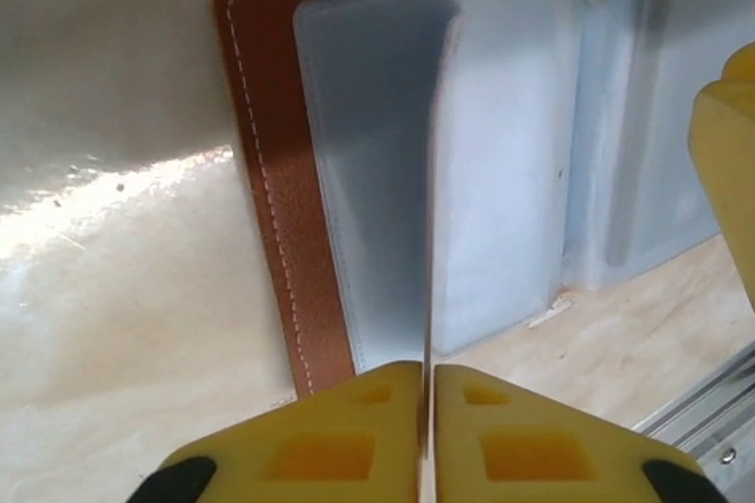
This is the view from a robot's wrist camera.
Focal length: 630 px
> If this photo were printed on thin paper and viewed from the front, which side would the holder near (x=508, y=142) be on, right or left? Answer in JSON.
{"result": "right"}
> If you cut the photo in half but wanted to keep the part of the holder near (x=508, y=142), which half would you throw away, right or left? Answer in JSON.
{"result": "left"}
